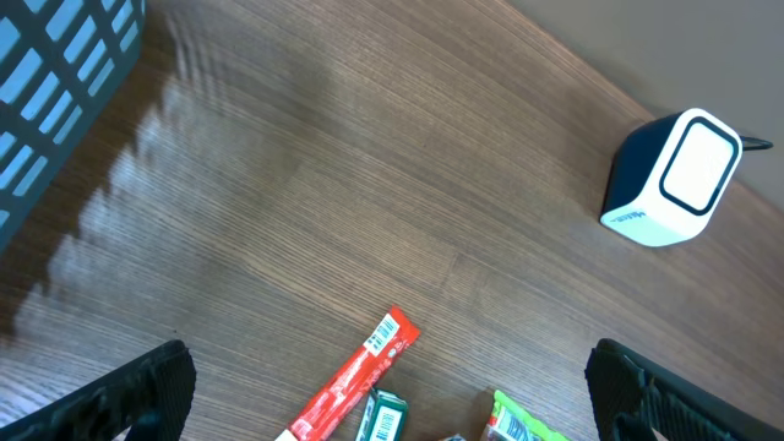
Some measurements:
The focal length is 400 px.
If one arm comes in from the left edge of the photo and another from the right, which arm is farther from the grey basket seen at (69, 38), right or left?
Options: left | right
right
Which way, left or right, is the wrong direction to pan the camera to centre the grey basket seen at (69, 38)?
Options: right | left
right
